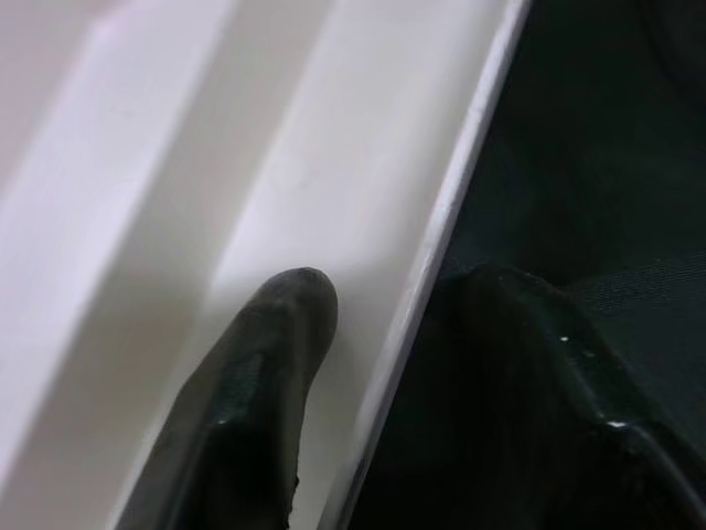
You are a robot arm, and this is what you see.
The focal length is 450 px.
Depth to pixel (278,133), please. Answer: ~14.1cm
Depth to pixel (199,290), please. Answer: ~12.8cm
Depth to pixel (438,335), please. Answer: ~9.7cm
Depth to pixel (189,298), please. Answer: ~12.7cm
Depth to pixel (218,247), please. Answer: ~13.3cm
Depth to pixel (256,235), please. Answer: ~13.5cm
